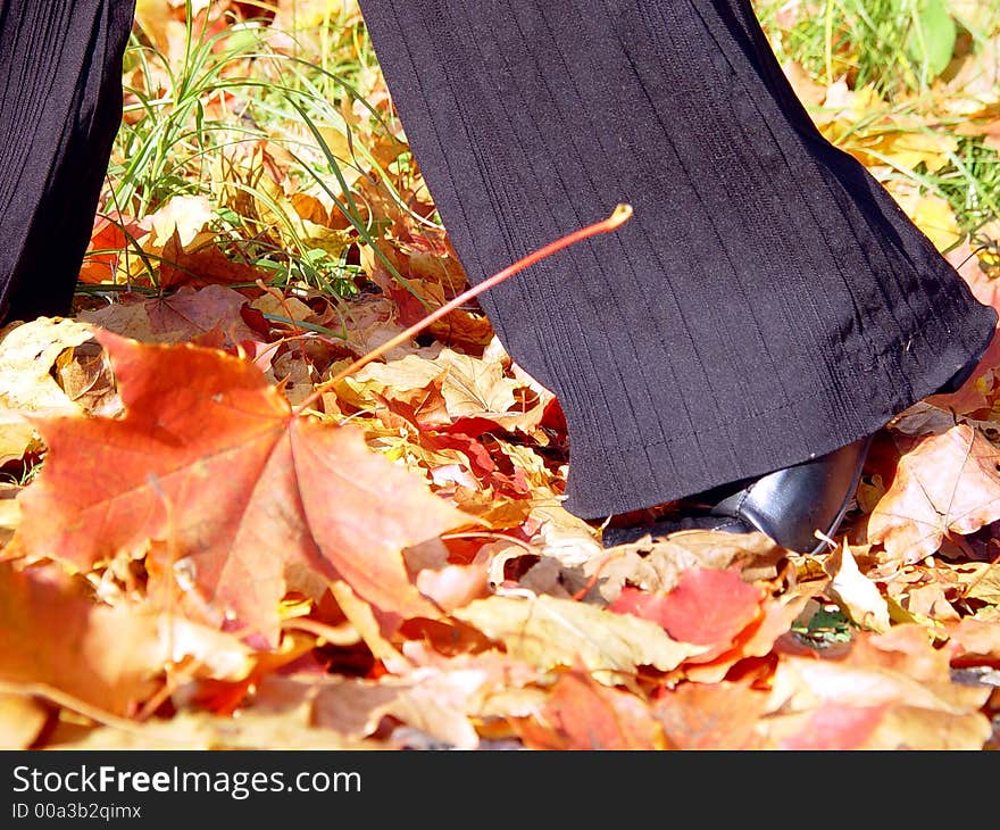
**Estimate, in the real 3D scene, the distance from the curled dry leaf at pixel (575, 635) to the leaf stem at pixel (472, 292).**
11.3 cm

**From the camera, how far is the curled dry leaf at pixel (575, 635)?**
53.7 cm

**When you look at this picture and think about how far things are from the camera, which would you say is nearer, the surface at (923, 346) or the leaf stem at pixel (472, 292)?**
The leaf stem at pixel (472, 292)

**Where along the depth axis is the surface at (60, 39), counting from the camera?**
72.2 cm

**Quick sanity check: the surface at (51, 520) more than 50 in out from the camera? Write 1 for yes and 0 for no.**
0

